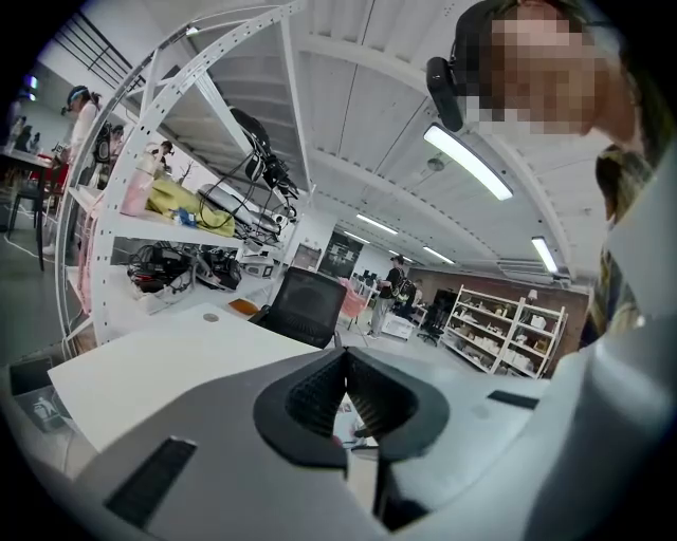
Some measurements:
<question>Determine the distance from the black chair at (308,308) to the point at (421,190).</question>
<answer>about 2.79 metres</answer>
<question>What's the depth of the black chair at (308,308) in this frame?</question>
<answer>about 1.12 metres</answer>
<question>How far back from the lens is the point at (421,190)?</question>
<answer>about 2.54 metres</answer>
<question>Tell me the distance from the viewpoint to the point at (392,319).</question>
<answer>about 3.47 metres</answer>
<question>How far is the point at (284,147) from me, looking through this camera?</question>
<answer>about 1.10 metres</answer>
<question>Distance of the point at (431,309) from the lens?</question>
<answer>about 4.66 metres</answer>
